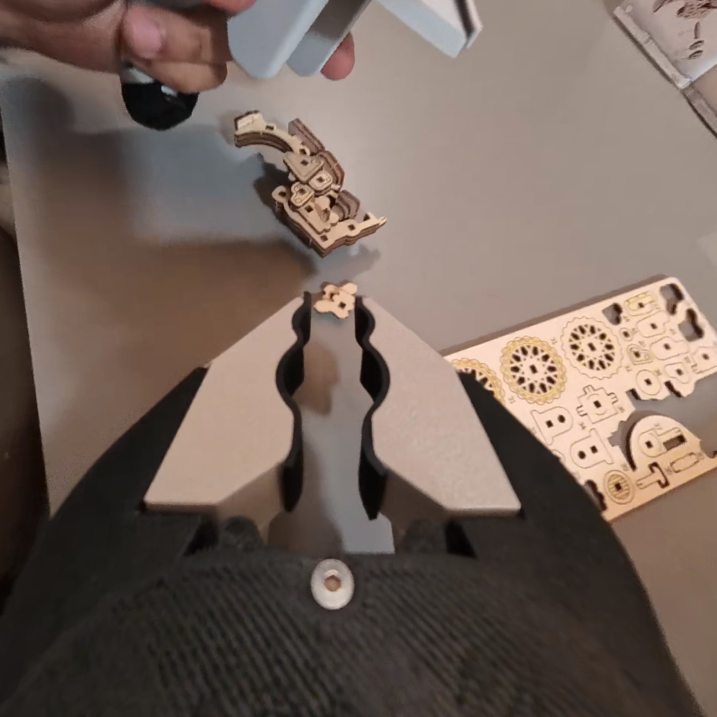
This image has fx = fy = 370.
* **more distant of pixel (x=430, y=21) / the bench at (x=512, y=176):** the bench at (x=512, y=176)
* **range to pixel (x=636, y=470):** 18.4 cm
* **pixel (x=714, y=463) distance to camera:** 19.1 cm
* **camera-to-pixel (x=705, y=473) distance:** 19.2 cm
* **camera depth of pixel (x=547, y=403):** 18.6 cm
